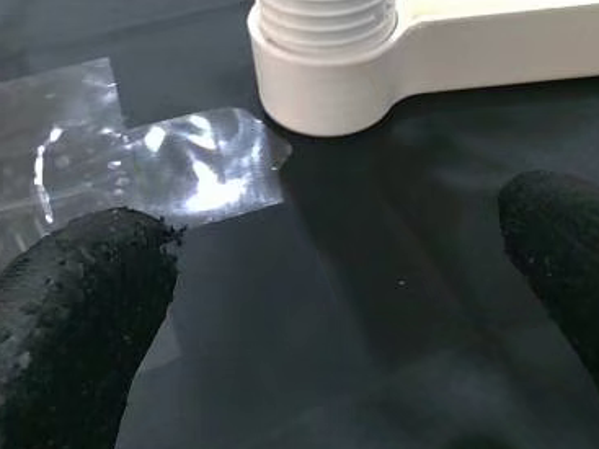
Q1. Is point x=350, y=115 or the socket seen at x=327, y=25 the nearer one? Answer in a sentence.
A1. Of the two, point x=350, y=115 and the socket seen at x=327, y=25, the one nearest the camera is the socket seen at x=327, y=25.

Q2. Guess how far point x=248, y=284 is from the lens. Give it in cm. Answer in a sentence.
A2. Looking through the camera, point x=248, y=284 is about 19.2 cm away.

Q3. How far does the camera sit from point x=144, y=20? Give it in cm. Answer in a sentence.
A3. Seen from the camera, point x=144, y=20 lies at a depth of 28.5 cm.

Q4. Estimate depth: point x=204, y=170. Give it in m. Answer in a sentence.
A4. In this image, the depth of point x=204, y=170 is roughly 0.223 m.

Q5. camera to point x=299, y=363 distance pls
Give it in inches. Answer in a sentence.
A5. In this image, the depth of point x=299, y=363 is roughly 6.9 in.

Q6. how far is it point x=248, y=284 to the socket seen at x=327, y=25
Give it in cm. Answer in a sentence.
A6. The distance separating point x=248, y=284 and the socket seen at x=327, y=25 is roughly 7.8 cm.

